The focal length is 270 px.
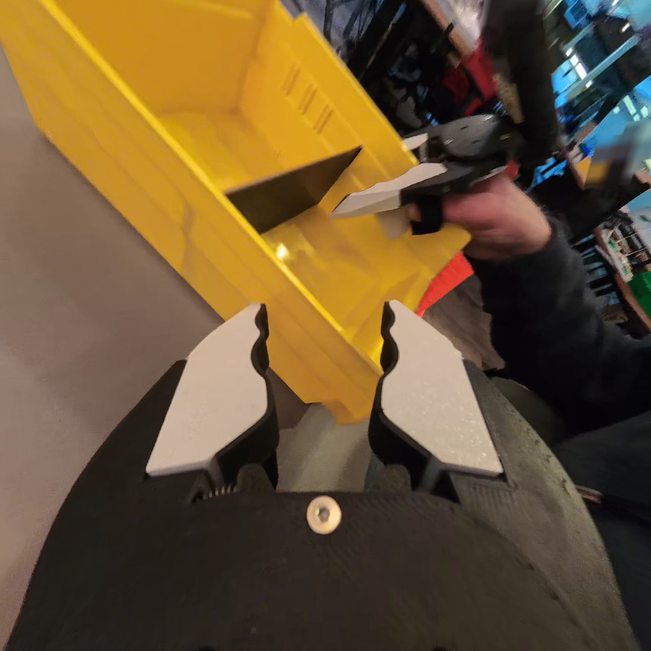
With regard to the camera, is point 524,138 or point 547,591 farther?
point 524,138

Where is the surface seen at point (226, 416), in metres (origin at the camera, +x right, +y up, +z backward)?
(-0.026, -0.024, -0.071)

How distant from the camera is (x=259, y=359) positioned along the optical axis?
3.78 inches

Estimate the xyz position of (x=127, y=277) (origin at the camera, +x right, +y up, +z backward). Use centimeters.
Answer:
(-13.1, 3.1, -18.1)

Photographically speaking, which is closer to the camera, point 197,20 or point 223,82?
point 197,20

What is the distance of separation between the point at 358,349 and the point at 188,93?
0.918 feet

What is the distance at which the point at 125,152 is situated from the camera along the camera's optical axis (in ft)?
0.443

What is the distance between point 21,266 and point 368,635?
22.4 cm

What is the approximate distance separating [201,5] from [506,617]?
339mm

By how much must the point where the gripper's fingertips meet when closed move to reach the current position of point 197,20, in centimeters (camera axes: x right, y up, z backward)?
(-9.6, 21.9, -6.2)

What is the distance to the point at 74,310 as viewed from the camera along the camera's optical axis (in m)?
0.159

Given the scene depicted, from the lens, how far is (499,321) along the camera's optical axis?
33.8 centimetres

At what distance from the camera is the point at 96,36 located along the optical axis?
6.56 inches

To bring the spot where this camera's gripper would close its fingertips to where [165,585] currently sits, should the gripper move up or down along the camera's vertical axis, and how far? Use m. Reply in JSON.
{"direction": "down", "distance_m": 0.050}

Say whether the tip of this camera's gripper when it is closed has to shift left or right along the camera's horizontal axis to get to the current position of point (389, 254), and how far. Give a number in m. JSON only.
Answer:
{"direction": "right", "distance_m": 0.071}

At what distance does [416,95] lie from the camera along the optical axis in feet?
8.501

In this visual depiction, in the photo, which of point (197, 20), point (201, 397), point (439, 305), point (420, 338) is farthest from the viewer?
point (439, 305)

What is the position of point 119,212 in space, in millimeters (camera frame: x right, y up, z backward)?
(-138, 76, -183)

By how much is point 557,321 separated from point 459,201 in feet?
0.581

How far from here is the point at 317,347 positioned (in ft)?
0.488

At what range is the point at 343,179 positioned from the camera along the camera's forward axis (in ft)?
0.930

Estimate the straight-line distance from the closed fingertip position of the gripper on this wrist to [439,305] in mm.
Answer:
1820

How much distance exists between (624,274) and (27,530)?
282.1cm

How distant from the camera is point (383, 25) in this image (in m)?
1.214

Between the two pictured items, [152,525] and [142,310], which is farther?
[142,310]

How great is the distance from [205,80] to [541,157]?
302 millimetres

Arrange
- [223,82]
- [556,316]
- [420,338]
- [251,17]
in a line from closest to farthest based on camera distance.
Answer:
[420,338]
[251,17]
[223,82]
[556,316]
